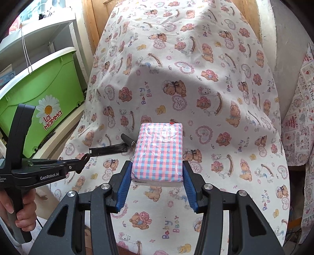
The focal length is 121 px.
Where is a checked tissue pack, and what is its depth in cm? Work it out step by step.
Location: (159, 151)
Edges: (134, 151), (182, 153)
Apparent size = √((182 − 134)² + (153 − 151)²) = 48 px
Physical size ≈ 4.8 cm
Depth = focal length × physical size ÷ apparent size = 121 × 4.8 ÷ 48 = 12.1 cm
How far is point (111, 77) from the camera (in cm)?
23.0
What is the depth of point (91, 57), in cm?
38.9
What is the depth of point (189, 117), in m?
0.206
